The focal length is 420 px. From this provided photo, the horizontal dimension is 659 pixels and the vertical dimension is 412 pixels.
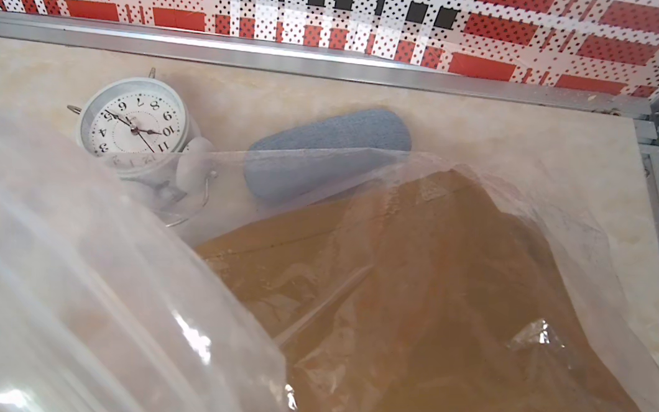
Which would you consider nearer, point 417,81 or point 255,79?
point 255,79

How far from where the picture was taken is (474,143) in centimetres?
48.7

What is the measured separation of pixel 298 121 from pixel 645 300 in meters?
0.356

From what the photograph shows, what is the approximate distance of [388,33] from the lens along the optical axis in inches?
19.94

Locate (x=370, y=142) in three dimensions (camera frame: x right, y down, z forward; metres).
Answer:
(0.039, -0.061, 0.461)

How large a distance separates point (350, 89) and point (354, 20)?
0.070 meters

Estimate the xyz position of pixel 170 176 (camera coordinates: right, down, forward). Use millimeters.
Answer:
(-143, -25, 358)

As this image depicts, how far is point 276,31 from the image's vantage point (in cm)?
50.9

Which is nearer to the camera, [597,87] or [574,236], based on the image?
[574,236]

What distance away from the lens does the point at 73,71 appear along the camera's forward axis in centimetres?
45.2

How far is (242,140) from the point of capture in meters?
0.443

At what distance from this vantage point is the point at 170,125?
1.232 feet

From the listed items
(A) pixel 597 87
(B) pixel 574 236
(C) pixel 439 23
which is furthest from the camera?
(A) pixel 597 87

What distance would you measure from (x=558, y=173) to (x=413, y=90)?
16.7cm

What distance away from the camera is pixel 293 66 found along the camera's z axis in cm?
51.7

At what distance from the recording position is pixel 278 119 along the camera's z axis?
0.462m

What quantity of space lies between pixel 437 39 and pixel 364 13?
8.7 cm

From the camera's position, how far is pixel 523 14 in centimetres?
47.8

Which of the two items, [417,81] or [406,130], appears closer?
[406,130]

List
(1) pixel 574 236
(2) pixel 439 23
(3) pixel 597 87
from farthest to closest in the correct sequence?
(3) pixel 597 87 > (2) pixel 439 23 > (1) pixel 574 236

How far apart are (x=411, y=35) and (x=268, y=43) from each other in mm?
164

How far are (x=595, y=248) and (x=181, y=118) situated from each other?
405 mm

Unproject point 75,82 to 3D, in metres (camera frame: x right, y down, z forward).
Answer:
(-0.294, -0.135, 0.446)
